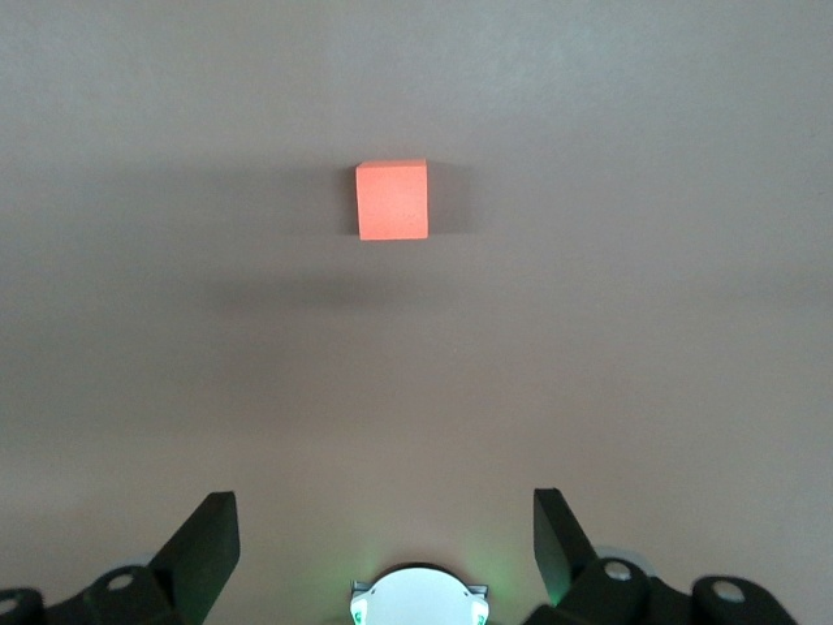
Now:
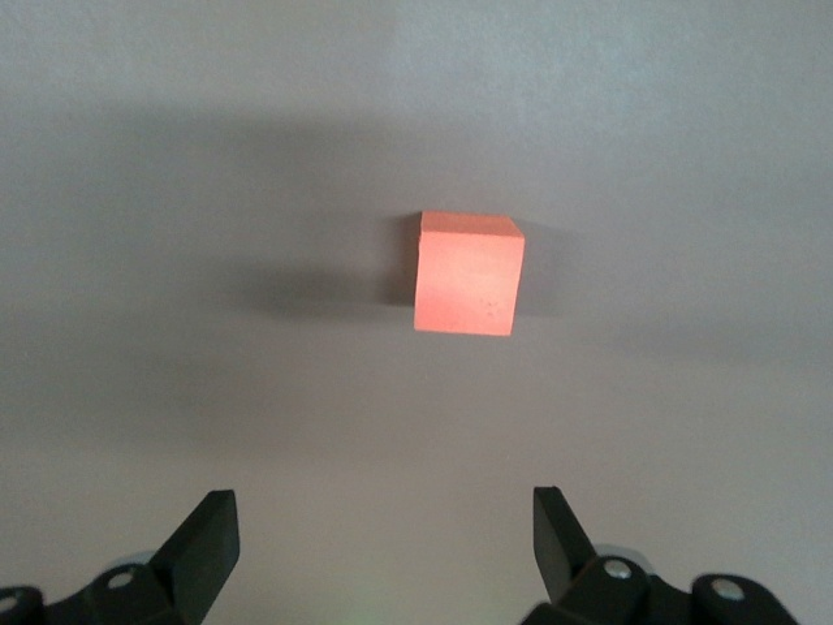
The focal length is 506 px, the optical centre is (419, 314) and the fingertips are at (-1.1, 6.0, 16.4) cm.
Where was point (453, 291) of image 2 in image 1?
[383, 210]
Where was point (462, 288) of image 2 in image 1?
[389, 207]
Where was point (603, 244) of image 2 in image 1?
[498, 172]
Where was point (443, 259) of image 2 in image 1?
[373, 187]
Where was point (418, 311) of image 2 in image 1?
[361, 228]
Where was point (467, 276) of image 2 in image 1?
[391, 198]
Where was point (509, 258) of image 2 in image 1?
[417, 180]
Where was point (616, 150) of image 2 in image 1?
[496, 103]
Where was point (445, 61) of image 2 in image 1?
[365, 53]
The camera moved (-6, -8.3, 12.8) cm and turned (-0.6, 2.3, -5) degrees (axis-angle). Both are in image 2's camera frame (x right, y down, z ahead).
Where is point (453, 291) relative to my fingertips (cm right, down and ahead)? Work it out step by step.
Same point in image 1: (383, 210)
Lens distortion: small
Corrected for the turn = (383, 210) rotated by (0.6, -2.3, 5) degrees = (372, 200)
Disparity in y = 200 - 291 = -91 px
Pixels from centre = 200 - 314 = -114 px
Depth = (focal length * move down - pixels from centre * move ahead) / disparity = (506 * (-8.3) - (-114) * 12.8) / (-91) = (-4199.8 - (-1459.2)) / (-91) = -2740.6 / (-91) = 30.1 cm
Right of the camera = (x - centre x) * depth / focal length = (453 - 419) * 30.1 / 506 = 2.0 cm
Down from the camera = (y - centre y) * depth / focal length = (291 - 314) * 30.1 / 506 = -1.4 cm
From the fingertips = (right, down, depth) - fingertips = (2.0, -1.4, 30.1) - (-1.1, 6.0, 16.4) = (3.1, -7.4, 13.7) cm
Between the fingers? no
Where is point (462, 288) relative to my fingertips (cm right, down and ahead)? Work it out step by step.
Same point in image 1: (389, 207)
Lens distortion: small
Corrected for the turn = (389, 207) rotated by (0.6, -2.3, 5) degrees = (378, 198)
Disparity in y = 198 - 288 = -90 px
Pixels from centre = 198 - 314 = -116 px
Depth = (focal length * move down - pixels from centre * move ahead) / disparity = (506 * (-8.3) - (-116) * 12.8) / (-90) = (-4199.8 - (-1484.8)) / (-90) = -2715 / (-90) = 30.2 cm
Right of the camera = (x - centre x) * depth / focal length = (462 - 419) * 30.2 / 506 = 2.6 cm
Down from the camera = (y - centre y) * depth / focal length = (288 - 314) * 30.2 / 506 = -1.6 cm
From the fingertips = (right, down, depth) - fingertips = (2.6, -1.6, 30.2) - (-1.1, 6.0, 16.4) = (3.7, -7.6, 13.8) cm
Between the fingers? no
